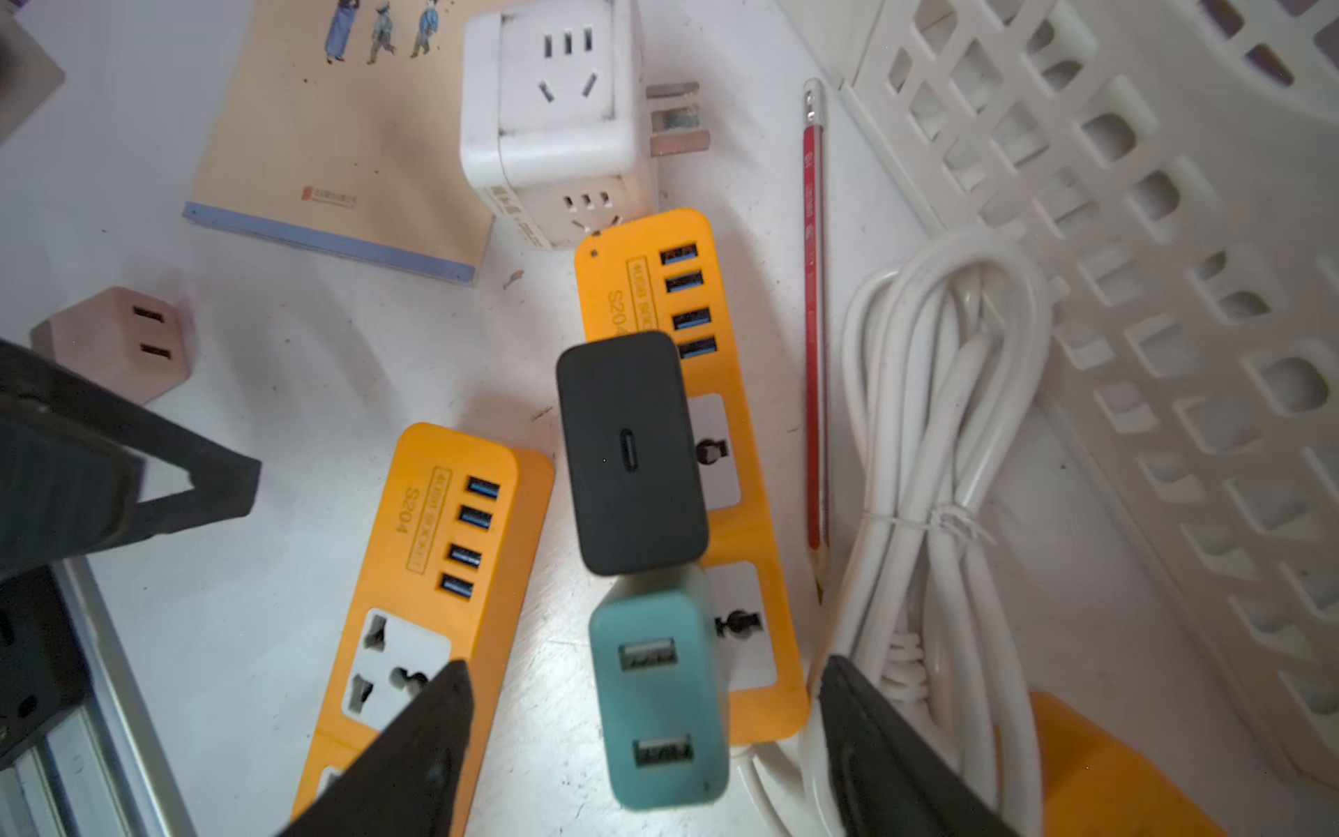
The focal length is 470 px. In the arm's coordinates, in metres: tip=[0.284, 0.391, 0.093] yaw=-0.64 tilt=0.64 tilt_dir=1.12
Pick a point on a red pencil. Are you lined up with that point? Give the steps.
Red pencil: at (812, 310)
Where the gripper would land if lowered straight down: (654, 677)
Offset right in the picture ≈ 0.050 m
Offset up in the picture ≈ 0.102 m
Picture right, in the arm's axes = (cos(yaw), sin(yaw)) = (cos(-0.64), sin(-0.64)) = (0.802, -0.597)
Picture up, in the arm's axes = (-sin(yaw), cos(yaw)) = (0.597, 0.802)
Move = offset right · picture right + offset up · picture up = 0.050 · (0.802, -0.597) + 0.102 · (0.597, 0.802) = (0.101, 0.052) m
Goal = tip + move = (0.284, 0.391) + (0.101, 0.052) = (0.385, 0.443) m
Length of the move = √(0.101² + 0.052²) = 0.114 m
Lined up (within 0.02 m)? 0.114 ≥ 0.02, so no
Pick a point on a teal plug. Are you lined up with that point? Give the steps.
Teal plug: at (662, 688)
Where the gripper would land if lowered straight down: (654, 677)
Offset right in the picture ≈ 0.001 m
Offset up in the picture ≈ -0.002 m
Picture right, in the arm's axes = (cos(yaw), sin(yaw)) = (cos(-0.64), sin(-0.64)) = (0.802, -0.597)
Picture up, in the arm's axes = (-sin(yaw), cos(yaw)) = (0.597, 0.802)
Move = offset right · picture right + offset up · picture up = 0.001 · (0.802, -0.597) + (-0.002) · (0.597, 0.802) = (0.000, -0.002) m
Goal = tip + move = (0.284, 0.391) + (0.000, -0.002) = (0.284, 0.389) m
Length of the move = √(0.000² + (-0.002)²) = 0.002 m
Lined up (within 0.02 m)? 0.002 < 0.02, so yes
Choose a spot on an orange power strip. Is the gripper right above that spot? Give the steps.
Orange power strip: at (637, 289)
Where the gripper would land if lowered straight down: (654, 677)
Offset right in the picture ≈ -0.012 m
Offset up in the picture ≈ 0.100 m
Picture right, in the arm's axes = (cos(yaw), sin(yaw)) = (cos(-0.64), sin(-0.64)) = (0.802, -0.597)
Picture up, in the arm's axes = (-sin(yaw), cos(yaw)) = (0.597, 0.802)
Move = offset right · picture right + offset up · picture up = -0.012 · (0.802, -0.597) + 0.100 · (0.597, 0.802) = (0.050, 0.087) m
Goal = tip + move = (0.284, 0.391) + (0.050, 0.087) = (0.334, 0.478) m
Length of the move = √(0.050² + 0.087²) = 0.100 m
Lined up (within 0.02 m)? 0.100 ≥ 0.02, so no
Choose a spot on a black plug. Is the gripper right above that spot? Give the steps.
Black plug: at (632, 448)
Where the gripper would land if lowered straight down: (654, 677)
Offset right in the picture ≈ -0.005 m
Offset up in the picture ≈ 0.045 m
Picture right, in the arm's axes = (cos(yaw), sin(yaw)) = (cos(-0.64), sin(-0.64)) = (0.802, -0.597)
Picture up, in the arm's axes = (-sin(yaw), cos(yaw)) = (0.597, 0.802)
Move = offset right · picture right + offset up · picture up = -0.005 · (0.802, -0.597) + 0.045 · (0.597, 0.802) = (0.023, 0.039) m
Goal = tip + move = (0.284, 0.391) + (0.023, 0.039) = (0.307, 0.430) m
Length of the move = √(0.023² + 0.039²) = 0.045 m
Lined up (within 0.02 m)? 0.045 ≥ 0.02, so no
